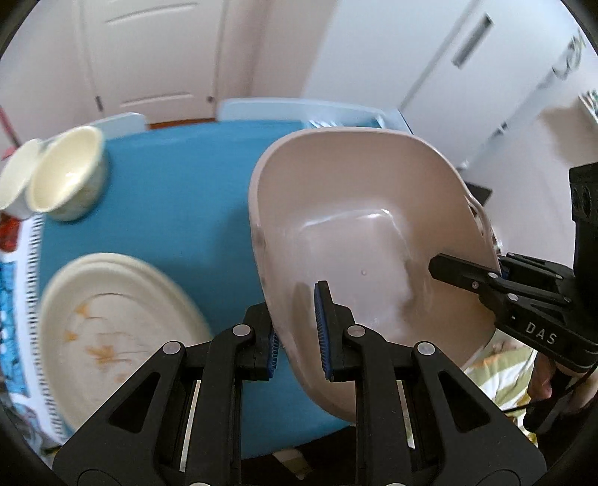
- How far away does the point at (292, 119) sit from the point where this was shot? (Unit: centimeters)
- approx. 30.0 cm
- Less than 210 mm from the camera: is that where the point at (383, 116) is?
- no
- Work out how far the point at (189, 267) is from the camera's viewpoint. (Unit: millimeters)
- approx. 207 mm
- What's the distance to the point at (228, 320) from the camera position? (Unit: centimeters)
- approx. 19.8 cm
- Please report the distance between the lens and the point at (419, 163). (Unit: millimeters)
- approx. 158 mm
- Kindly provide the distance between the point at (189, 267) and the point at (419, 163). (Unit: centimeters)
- approx. 22.9 cm
